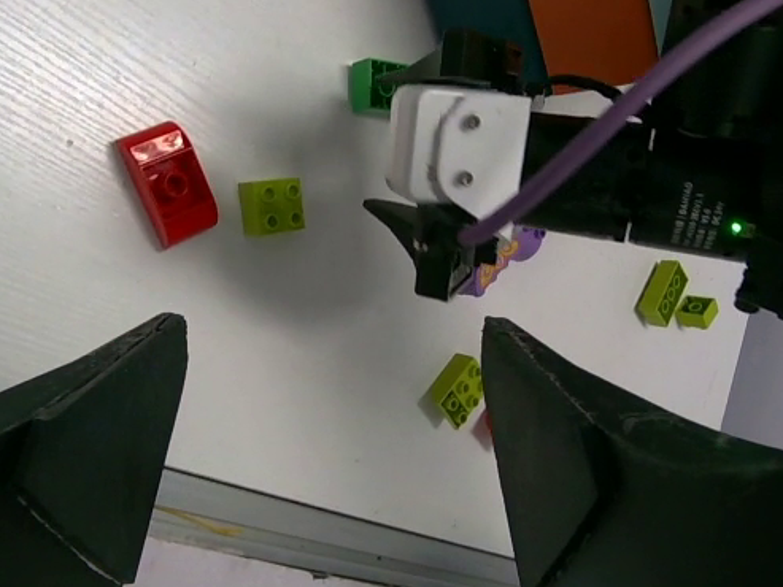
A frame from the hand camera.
Operator: Is the red lego at pixel (159,154) situated farther than 20 inches from the tips of the gripper's fingers, straight-line?
A. No
B. Yes
Robot: A
Operator: Which lateral direction should the end effector move to line up with the yellow-green lego at pixel (272,202)?
A. right
B. left
Robot: B
Operator: Does moving the gripper forward 9 inches result in the fingertips stopping short of the yellow-green lego at pixel (272,202)?
A. No
B. Yes
Robot: A
